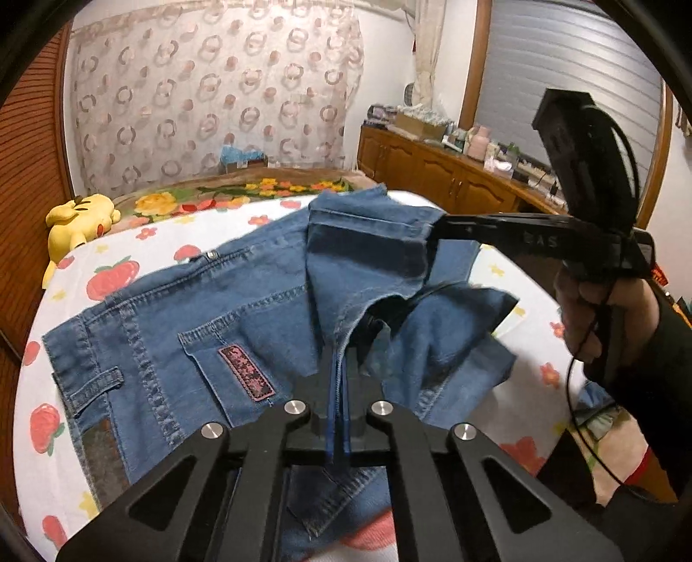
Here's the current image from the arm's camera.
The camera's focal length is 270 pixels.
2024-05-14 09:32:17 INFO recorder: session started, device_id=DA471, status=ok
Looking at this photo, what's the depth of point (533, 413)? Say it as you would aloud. nineteen centimetres
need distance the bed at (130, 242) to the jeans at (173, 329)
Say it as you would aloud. twenty-three centimetres
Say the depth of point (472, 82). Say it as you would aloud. one hundred thirty-four centimetres
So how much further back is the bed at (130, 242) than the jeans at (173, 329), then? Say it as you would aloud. twelve centimetres
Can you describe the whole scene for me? In a bedroom, blue denim clothing is spread on a bed covered with a white sheet printed with strawberries and flowers, and a yellow plush toy sits at the left edge. A black gripper reaches in from the bottom, and a person's hand on the right holds a second black device against the fabric. Behind the bed are a sheer curtain with a circle pattern, a wooden cabinet with items on top, and a window with closed blinds.
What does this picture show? A gripper is holding blue denim clothing over a bed with a strawberry-print sheet, while a hand on the right holds another black gripper device to the fabric.
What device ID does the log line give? The device ID is DA471.
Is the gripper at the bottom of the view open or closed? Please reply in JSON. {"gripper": "closed"}
